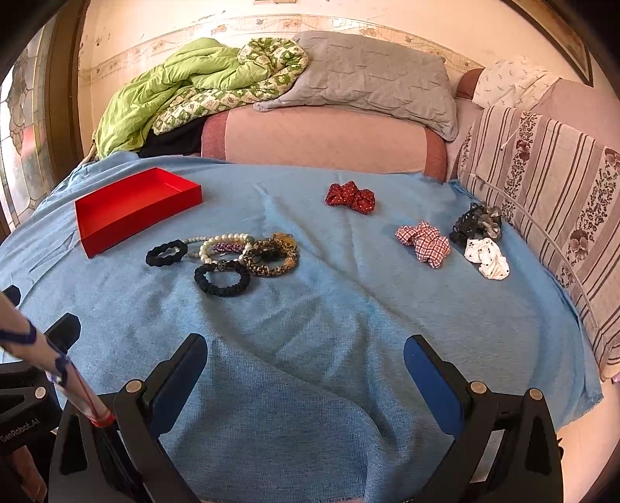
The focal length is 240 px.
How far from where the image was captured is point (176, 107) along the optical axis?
568 mm

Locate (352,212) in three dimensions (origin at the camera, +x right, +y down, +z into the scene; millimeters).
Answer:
(83, -96, 406)

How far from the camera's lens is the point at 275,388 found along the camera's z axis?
153 millimetres

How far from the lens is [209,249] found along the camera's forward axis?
286 millimetres

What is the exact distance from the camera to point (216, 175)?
1.713 feet

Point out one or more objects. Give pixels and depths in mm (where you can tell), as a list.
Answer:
- leopard scrunchie [272,256]: 285 mm
- striped cushion [542,200]
- red dotted scrunchie [351,196]: 395 mm
- empty red tray [100,240]
- blue blanket [310,309]: 228 mm
- pearl necklace [223,240]

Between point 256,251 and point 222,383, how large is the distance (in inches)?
6.47

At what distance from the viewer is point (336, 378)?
0.560ft

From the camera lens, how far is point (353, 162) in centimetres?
64.8

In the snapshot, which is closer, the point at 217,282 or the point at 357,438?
the point at 357,438

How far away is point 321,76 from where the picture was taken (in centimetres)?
53.0

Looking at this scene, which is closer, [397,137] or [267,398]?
[267,398]

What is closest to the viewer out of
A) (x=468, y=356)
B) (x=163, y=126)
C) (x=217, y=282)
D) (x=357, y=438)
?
(x=357, y=438)

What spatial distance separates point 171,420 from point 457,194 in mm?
741

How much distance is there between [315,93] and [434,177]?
1.508 feet

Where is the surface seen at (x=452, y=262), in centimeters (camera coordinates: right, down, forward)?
(22.0, -0.6, 30.9)

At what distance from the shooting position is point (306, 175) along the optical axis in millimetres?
549

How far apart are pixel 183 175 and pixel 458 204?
0.702m
